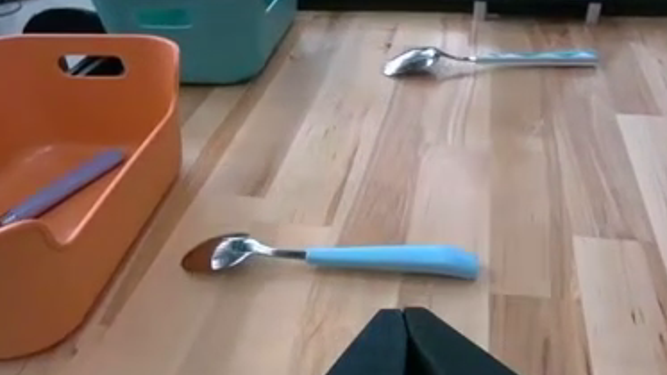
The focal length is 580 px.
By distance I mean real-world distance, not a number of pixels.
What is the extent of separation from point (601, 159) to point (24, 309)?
333 millimetres

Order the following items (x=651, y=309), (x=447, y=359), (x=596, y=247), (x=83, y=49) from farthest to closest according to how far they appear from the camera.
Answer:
1. (x=83, y=49)
2. (x=596, y=247)
3. (x=651, y=309)
4. (x=447, y=359)

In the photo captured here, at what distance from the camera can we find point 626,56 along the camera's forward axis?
0.488m

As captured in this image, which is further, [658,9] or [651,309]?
[658,9]

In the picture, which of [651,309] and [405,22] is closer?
[651,309]

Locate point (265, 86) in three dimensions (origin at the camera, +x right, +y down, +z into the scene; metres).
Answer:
(-0.055, -0.081, 0.483)

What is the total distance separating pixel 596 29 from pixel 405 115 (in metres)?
0.239

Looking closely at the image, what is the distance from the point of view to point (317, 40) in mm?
560

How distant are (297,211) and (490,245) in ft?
0.369

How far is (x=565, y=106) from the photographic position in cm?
42.6

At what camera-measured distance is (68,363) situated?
0.260 m

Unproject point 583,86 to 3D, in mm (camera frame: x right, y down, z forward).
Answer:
(195, -78, 451)

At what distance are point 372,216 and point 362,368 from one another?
0.846 ft

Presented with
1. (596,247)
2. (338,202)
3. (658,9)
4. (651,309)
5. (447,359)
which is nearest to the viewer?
(447,359)

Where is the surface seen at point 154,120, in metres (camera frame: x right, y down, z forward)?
(-0.115, -0.042, 0.383)

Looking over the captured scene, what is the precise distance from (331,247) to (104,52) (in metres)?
0.195

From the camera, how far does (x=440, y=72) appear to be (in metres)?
0.485

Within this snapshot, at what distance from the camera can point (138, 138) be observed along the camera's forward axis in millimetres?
391

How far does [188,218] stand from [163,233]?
0.057 ft

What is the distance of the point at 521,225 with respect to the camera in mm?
318

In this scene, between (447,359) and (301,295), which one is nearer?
(447,359)

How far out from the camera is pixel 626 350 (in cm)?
24.4

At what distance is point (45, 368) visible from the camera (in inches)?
10.16
